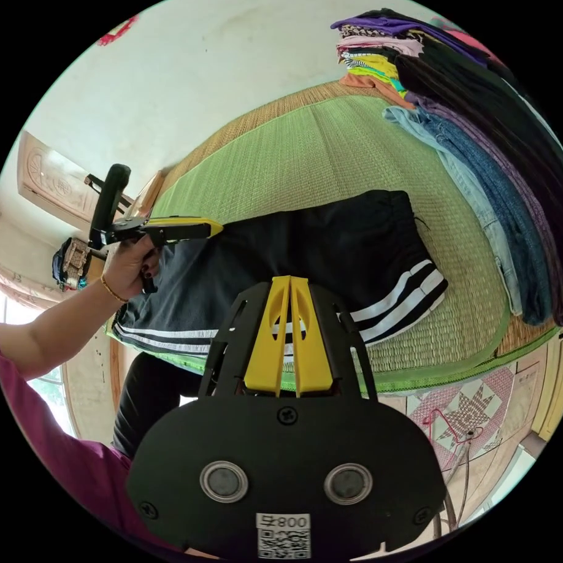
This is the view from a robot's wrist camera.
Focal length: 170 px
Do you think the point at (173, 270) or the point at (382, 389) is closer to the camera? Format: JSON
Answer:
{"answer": "point at (382, 389)"}
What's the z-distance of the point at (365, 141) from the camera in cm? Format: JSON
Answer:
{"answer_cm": 29.2}
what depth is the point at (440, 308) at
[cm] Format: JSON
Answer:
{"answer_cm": 16.2}
